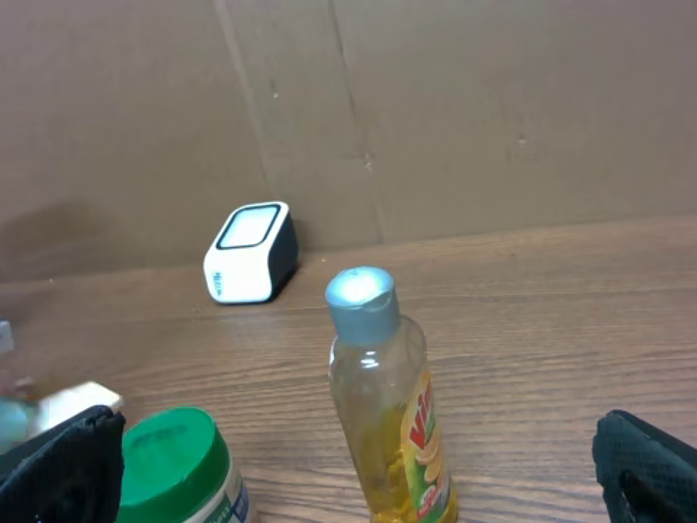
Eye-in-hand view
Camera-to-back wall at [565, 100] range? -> 52.1 cm.
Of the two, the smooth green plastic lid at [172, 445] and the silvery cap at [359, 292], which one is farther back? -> The smooth green plastic lid.
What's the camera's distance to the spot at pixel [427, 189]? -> 61.1 cm.
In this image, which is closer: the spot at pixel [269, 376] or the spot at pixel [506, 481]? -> The spot at pixel [506, 481].
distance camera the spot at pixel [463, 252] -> 58.5 cm.
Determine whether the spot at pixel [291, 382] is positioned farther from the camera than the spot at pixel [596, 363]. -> Yes.
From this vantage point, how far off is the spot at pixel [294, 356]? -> 46.0 cm.
